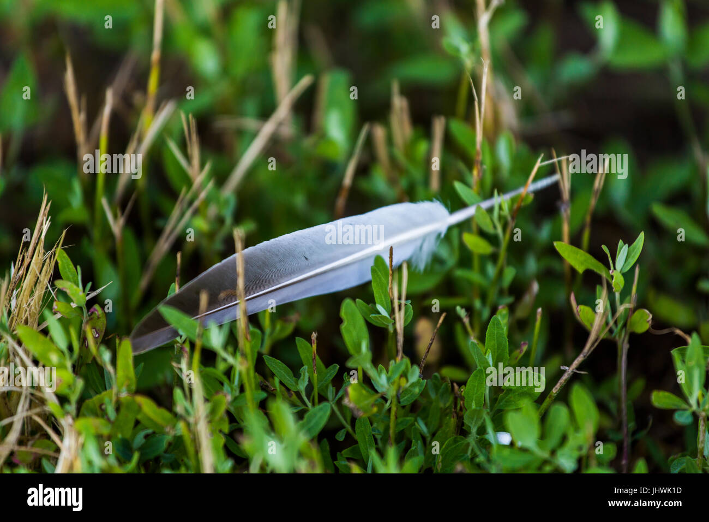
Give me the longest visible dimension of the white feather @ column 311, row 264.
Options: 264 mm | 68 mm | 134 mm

134 mm

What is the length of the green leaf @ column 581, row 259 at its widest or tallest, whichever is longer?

18 mm

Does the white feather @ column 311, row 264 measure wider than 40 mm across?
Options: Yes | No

No

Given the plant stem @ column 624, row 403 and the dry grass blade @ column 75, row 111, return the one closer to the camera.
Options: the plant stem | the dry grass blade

the plant stem

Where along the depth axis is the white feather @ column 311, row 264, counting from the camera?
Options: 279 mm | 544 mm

279 mm

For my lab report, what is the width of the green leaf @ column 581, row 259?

5 mm

